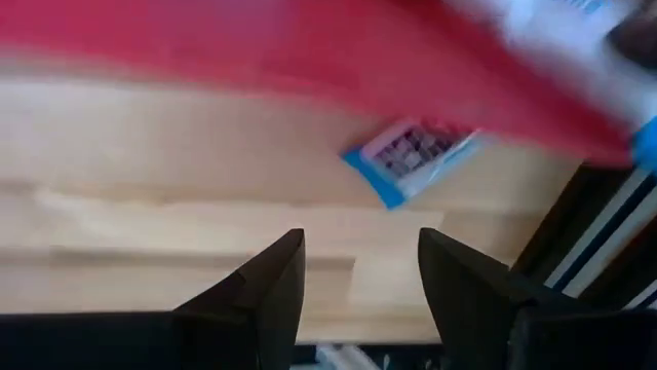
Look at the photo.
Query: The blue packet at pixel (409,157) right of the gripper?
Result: yes
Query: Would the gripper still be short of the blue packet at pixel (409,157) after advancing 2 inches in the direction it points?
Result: no
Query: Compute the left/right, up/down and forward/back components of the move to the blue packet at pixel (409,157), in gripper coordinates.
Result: 0.7 inches right, 0.8 inches up, 1.1 inches forward
